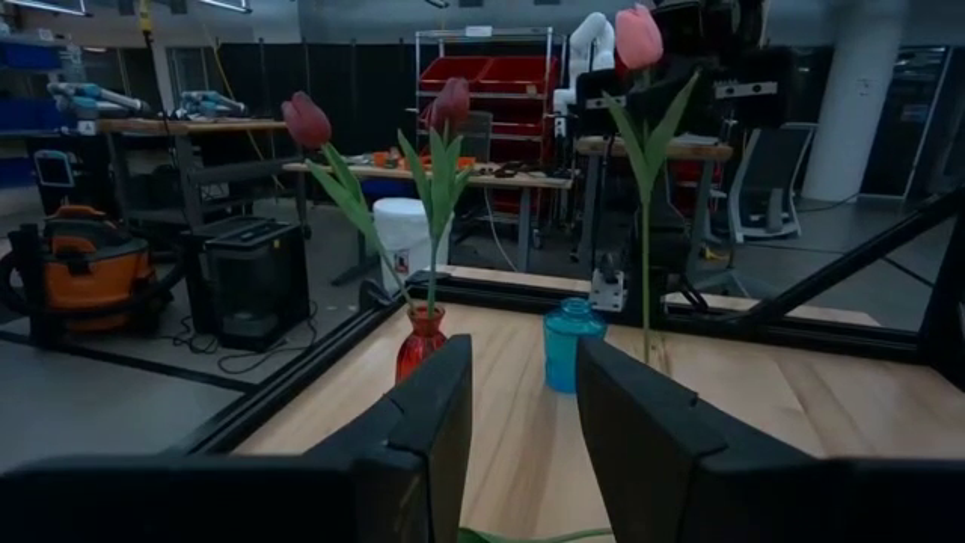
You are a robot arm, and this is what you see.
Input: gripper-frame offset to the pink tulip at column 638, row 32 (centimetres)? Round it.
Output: Travel 12 cm right, 11 cm up and 35 cm forward.
